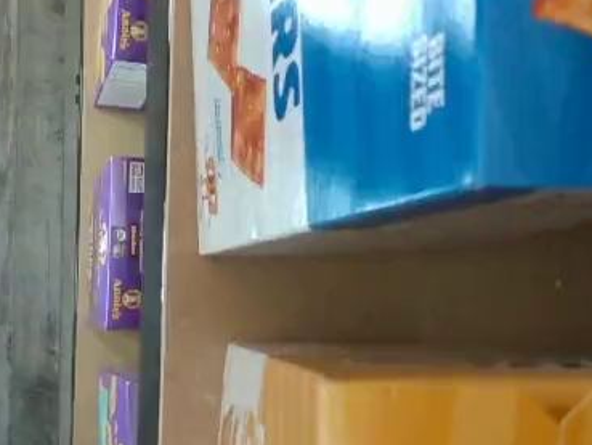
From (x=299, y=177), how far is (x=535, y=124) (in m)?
0.09

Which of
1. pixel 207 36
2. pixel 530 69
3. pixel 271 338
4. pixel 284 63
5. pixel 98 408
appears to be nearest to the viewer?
pixel 530 69

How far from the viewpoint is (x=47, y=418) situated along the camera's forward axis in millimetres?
999

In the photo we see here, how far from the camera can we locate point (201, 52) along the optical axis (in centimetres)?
31.4

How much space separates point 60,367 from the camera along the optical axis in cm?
100.7

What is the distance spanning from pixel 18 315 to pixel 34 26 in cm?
30.5

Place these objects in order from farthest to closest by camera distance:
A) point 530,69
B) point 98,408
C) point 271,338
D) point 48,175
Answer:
point 48,175, point 98,408, point 271,338, point 530,69

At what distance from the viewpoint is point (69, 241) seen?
102.2cm

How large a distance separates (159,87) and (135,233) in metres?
0.42

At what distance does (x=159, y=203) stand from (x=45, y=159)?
703mm

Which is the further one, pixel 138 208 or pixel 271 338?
pixel 138 208

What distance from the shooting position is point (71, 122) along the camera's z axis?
3.393 feet

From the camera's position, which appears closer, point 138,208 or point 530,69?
point 530,69

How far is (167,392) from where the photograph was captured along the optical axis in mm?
320

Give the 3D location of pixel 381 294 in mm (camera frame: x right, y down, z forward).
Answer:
(30, 25, 340)

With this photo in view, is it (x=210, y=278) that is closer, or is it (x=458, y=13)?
(x=458, y=13)

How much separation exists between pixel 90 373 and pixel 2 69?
0.33m

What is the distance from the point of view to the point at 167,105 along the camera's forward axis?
350mm

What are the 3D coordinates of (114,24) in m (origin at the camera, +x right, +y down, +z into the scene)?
(-0.147, -0.159, 0.789)

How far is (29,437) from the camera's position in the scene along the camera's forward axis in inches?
39.08

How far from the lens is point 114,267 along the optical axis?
0.76 m

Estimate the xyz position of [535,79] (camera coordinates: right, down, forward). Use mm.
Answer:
(30, -18, 123)

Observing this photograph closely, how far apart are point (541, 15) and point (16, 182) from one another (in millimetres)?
947
